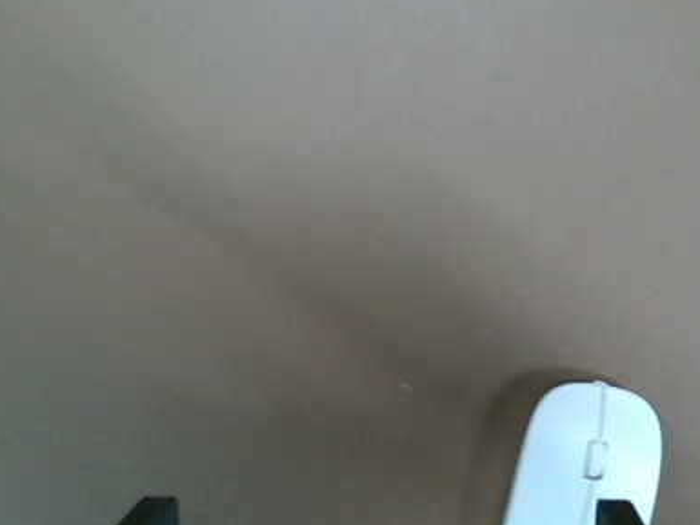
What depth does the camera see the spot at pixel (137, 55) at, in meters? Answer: roughly 0.272 m
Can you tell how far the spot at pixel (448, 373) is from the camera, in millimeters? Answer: roughly 293 mm
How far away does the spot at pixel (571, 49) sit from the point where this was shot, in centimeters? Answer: roughly 25.9 cm
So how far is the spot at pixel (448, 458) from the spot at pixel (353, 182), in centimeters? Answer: roughly 12.5 cm
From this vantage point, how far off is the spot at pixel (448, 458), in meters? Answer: roughly 0.302 m
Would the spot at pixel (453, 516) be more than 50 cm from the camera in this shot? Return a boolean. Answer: false
